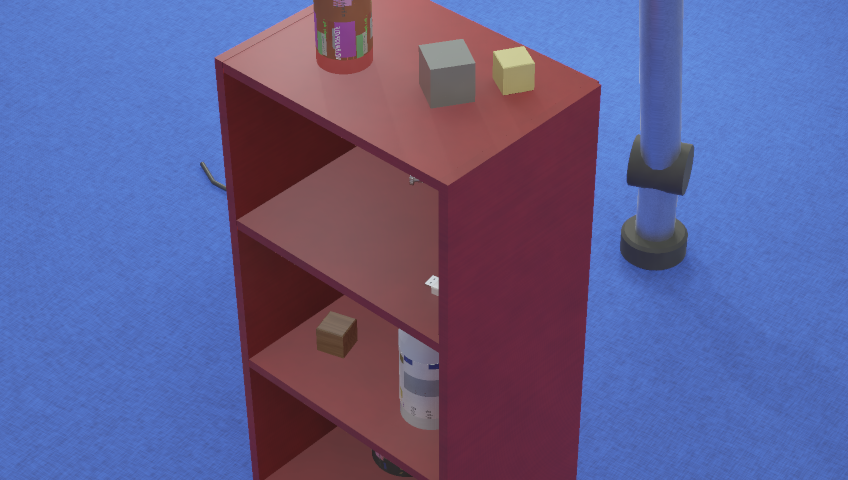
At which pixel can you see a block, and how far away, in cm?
(336, 334), 188.2 cm

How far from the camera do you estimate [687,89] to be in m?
2.619

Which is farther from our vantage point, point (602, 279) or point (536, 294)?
point (602, 279)

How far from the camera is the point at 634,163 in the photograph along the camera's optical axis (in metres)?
2.228

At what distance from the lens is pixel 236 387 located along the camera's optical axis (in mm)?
2146

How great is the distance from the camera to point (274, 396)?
6.436ft

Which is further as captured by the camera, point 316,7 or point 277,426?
point 277,426

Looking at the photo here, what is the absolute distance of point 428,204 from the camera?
180.4cm

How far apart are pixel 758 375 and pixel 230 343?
0.621 meters

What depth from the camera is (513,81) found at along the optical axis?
1.622 meters

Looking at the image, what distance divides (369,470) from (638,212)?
1.656ft

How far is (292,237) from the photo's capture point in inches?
69.48

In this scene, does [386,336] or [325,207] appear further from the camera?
[386,336]

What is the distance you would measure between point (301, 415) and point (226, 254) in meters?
0.383

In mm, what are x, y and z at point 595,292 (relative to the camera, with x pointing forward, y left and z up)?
(2274, -210, -64)

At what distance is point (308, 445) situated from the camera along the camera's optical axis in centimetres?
205.2

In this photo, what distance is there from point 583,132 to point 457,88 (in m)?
0.127

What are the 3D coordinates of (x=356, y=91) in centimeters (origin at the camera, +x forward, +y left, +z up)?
(163.6, 5.9, 13.1)
